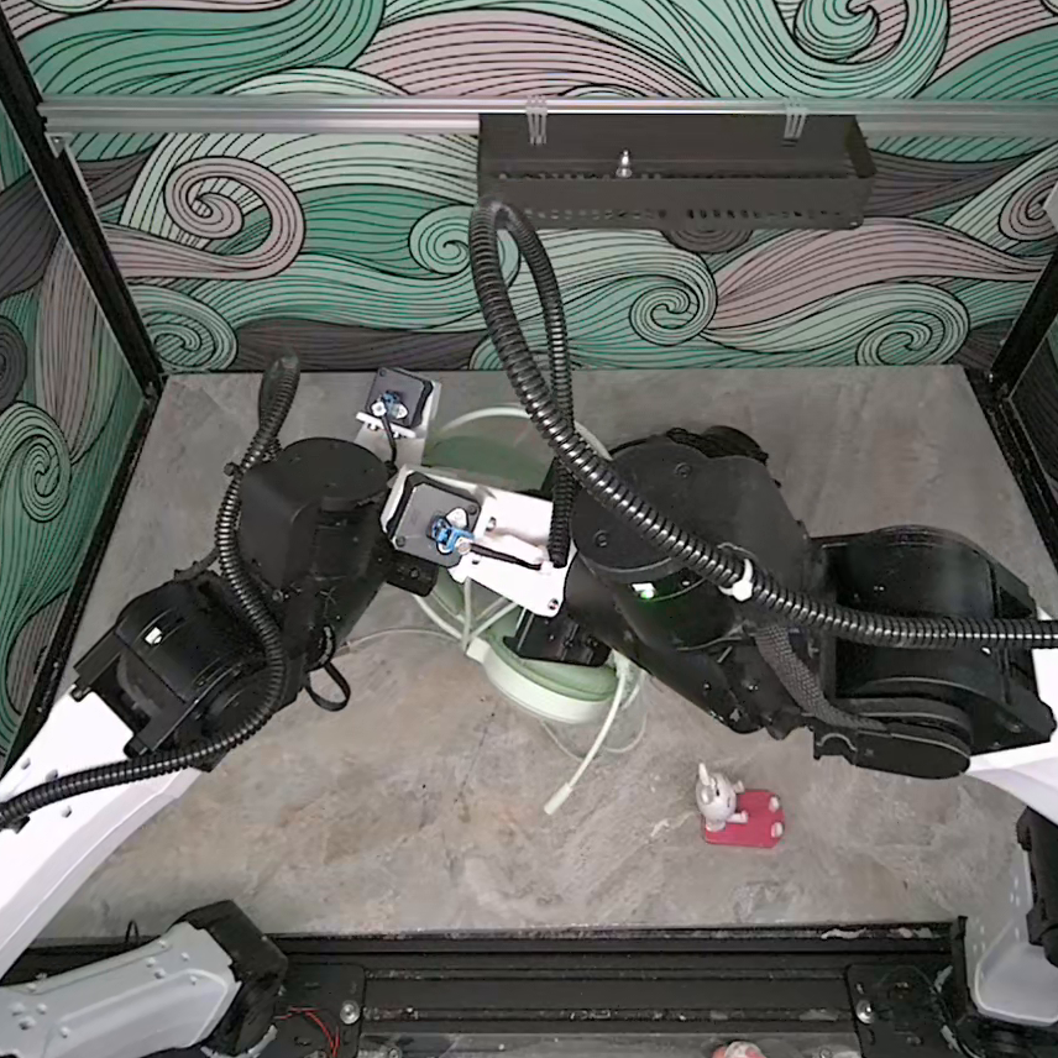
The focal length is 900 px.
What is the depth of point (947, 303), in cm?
121.8
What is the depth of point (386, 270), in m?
1.179
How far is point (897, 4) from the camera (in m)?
0.915
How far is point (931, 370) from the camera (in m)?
1.276
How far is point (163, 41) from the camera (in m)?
0.941
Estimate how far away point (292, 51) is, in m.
0.950
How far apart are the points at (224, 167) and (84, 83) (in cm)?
16.0
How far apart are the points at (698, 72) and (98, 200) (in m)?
0.719
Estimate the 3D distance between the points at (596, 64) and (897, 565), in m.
0.770
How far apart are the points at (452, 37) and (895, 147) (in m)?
0.520
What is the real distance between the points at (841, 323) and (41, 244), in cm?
101.0
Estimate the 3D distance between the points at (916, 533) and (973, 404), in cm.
99.6
